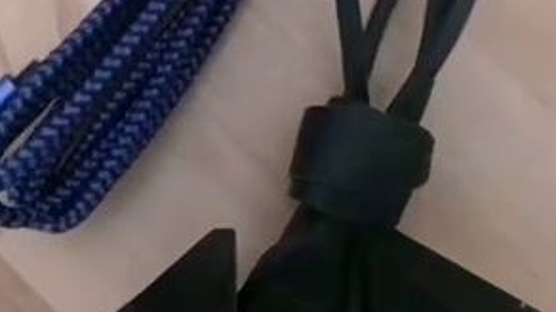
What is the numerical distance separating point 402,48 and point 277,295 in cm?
4.7

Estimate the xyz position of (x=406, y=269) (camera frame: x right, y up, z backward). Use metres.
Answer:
(0.019, -0.016, -0.091)

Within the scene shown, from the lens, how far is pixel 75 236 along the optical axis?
105 mm

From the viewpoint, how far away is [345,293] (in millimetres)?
102

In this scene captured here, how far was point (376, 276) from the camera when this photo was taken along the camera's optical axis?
3.94 inches

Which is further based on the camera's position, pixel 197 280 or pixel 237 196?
pixel 237 196

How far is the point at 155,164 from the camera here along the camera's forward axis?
105 millimetres

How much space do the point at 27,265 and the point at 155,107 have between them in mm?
35

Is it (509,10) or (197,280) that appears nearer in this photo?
(197,280)

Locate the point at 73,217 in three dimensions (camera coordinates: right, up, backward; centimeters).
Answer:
(-3.4, -1.0, -10.2)

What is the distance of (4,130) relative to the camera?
0.325 ft

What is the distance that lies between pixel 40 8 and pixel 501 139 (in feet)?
0.268

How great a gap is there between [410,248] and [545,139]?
0.101 feet

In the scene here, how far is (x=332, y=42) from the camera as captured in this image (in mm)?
106

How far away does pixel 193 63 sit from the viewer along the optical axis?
0.104 meters

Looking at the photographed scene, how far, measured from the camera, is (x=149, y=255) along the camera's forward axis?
0.344 ft
